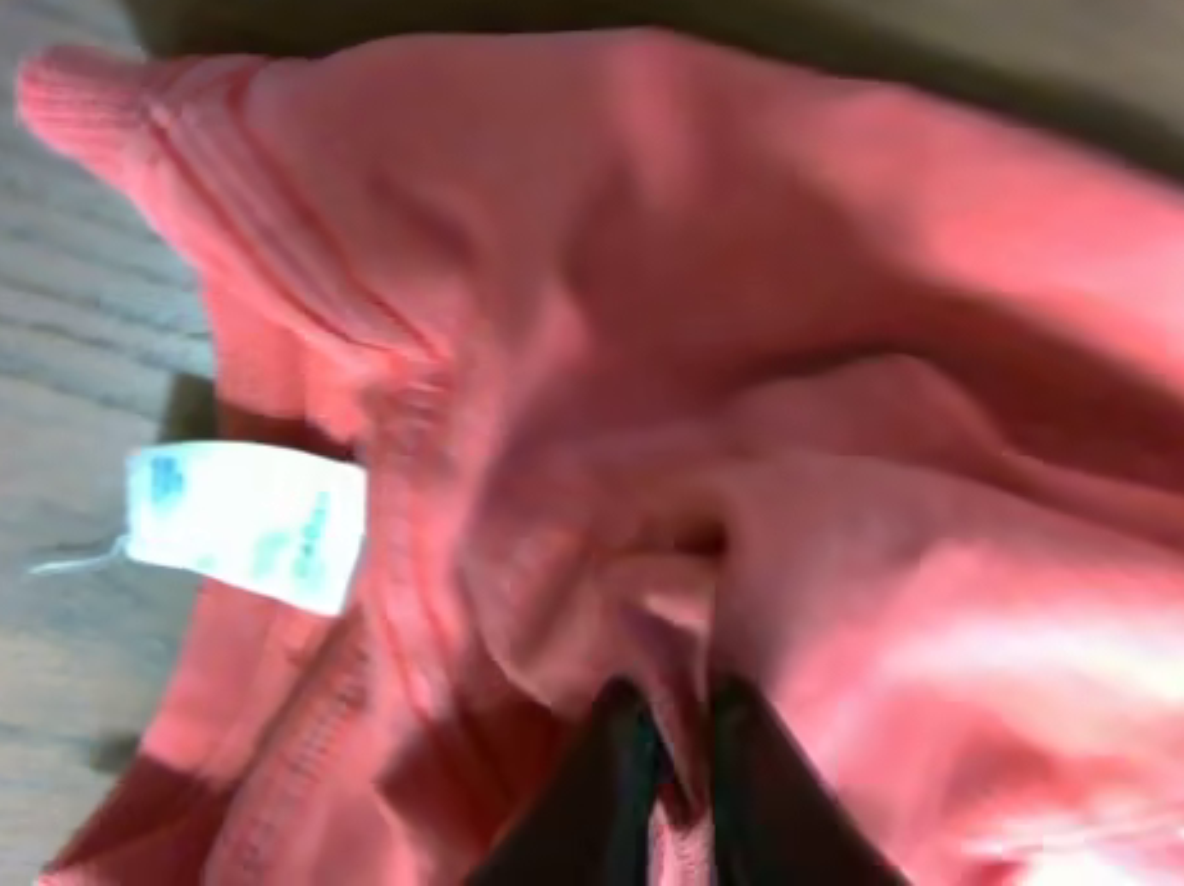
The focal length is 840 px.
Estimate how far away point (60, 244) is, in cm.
11.7
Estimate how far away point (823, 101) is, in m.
0.12
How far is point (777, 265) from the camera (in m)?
0.13
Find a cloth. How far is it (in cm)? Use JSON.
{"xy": [841, 403], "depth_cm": 12.9}
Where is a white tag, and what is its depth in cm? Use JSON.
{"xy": [244, 510], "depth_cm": 13.5}
